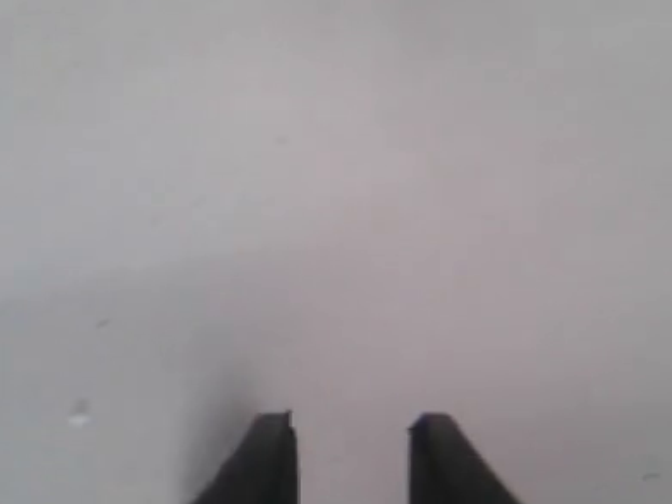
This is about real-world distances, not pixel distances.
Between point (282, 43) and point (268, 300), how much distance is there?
0.063m

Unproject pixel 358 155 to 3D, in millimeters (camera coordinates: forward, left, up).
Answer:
(189, -5, 22)

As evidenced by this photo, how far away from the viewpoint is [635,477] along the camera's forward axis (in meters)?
0.154

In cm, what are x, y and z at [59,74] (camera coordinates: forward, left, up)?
(21.9, 7.1, 4.5)

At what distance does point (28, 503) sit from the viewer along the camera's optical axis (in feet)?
0.617

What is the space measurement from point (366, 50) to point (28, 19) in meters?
0.096

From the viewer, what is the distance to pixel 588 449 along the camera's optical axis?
158mm

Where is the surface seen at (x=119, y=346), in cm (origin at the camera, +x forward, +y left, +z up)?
(19.2, 4.9, -2.1)

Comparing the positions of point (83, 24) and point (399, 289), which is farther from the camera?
point (83, 24)

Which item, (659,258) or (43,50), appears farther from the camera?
(43,50)

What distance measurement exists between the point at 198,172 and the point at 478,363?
0.079 m

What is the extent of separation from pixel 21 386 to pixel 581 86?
142 mm

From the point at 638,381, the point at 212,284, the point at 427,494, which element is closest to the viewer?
the point at 427,494

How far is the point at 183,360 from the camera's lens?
0.612 ft

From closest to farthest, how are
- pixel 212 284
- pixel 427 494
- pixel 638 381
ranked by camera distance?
pixel 427 494, pixel 638 381, pixel 212 284

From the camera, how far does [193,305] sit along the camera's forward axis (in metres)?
0.190

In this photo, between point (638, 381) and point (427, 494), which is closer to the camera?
point (427, 494)

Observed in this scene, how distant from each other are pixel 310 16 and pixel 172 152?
1.82 inches

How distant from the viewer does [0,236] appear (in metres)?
0.210

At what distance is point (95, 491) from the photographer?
0.604 feet

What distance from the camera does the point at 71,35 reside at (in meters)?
0.221

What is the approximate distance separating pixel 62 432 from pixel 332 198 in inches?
3.14

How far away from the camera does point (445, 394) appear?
0.168m
